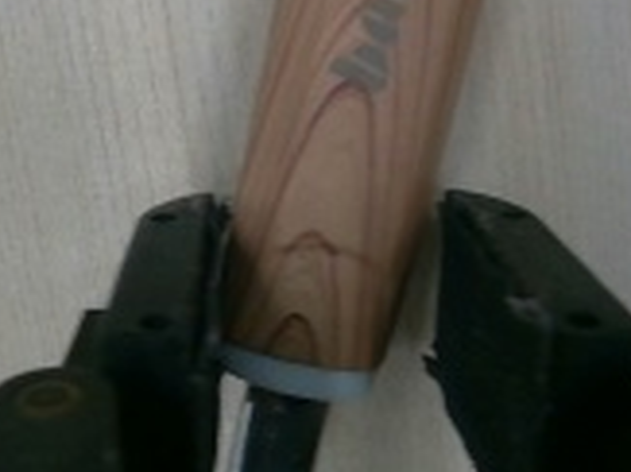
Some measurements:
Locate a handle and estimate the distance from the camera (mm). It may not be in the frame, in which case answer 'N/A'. <373, 63>, 86 mm
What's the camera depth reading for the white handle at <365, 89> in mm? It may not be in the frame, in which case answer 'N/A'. N/A
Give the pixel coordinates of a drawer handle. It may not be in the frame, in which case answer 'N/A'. N/A
